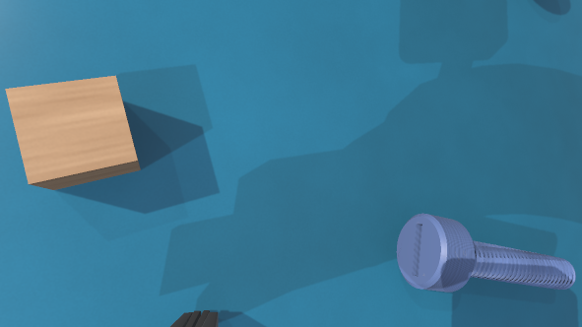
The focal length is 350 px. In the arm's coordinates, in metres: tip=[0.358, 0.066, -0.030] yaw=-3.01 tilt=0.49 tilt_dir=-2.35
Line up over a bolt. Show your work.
Bolt: pixel (451, 259)
Going straight down, the gripper lands at: (201, 319)
Error right in the image ≈ 0.086 m
Error up in the image ≈ 0.019 m
Image right, in the arm's axes = (cos(yaw), sin(yaw)) = (cos(-3.01), sin(-3.01)) = (-0.991, -0.131)
Image up, in the arm's axes = (-sin(yaw), cos(yaw)) = (0.131, -0.991)
Move = error right × image right + error up × image up = 0.086 × (-0.991, -0.131) + 0.019 × (0.131, -0.991) = (-0.083, -0.030) m
Target = tip + move = (0.358, 0.066) + (-0.083, -0.030) = (0.275, 0.036) m
Length of the move = √((-0.083)² + (-0.030)²) = 0.088 m
Lined up before moving (within 0.02 m)? 0.088 ≥ 0.02, so no
